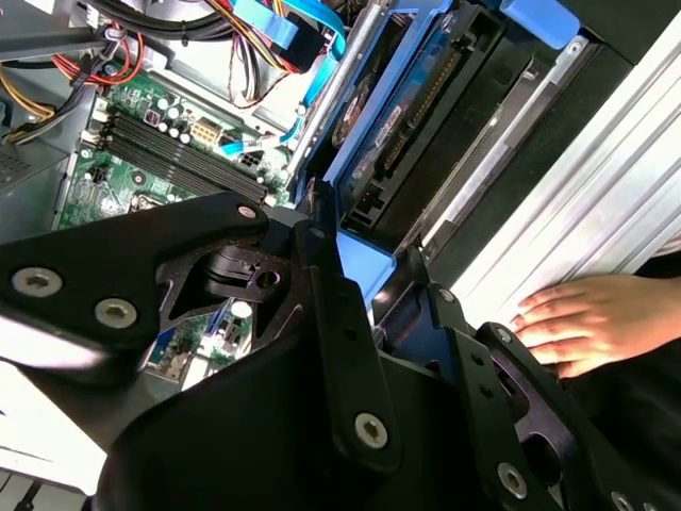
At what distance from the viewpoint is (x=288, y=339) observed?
84mm

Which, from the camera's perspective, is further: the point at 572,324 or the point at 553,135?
the point at 572,324

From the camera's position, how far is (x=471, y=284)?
437 mm

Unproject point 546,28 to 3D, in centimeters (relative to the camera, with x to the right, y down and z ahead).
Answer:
(5.7, -6.2, 11.5)

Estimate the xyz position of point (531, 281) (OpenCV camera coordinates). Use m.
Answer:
(0.200, 0.029, 0.435)

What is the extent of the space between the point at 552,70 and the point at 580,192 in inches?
9.72

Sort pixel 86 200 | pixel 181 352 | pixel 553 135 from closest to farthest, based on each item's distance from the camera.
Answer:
pixel 553 135 → pixel 86 200 → pixel 181 352

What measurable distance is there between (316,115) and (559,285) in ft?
1.12

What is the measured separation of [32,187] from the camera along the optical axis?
318 millimetres

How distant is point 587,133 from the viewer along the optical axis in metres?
0.36

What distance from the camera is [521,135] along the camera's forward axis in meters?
0.19

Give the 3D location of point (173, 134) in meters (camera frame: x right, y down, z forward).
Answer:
(-0.128, -0.092, 0.326)

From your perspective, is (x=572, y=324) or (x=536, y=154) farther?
(x=572, y=324)

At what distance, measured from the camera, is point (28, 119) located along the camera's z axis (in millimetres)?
335

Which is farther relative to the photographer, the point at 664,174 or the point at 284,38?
the point at 664,174

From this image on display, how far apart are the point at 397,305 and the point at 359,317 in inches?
1.92

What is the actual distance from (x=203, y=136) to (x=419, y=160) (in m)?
0.24

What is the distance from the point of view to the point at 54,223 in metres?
0.39

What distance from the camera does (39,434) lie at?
0.06 meters

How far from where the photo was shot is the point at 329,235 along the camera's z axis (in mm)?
118

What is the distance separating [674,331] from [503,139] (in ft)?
1.11

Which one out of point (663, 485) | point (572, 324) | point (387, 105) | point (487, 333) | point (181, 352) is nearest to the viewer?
point (487, 333)
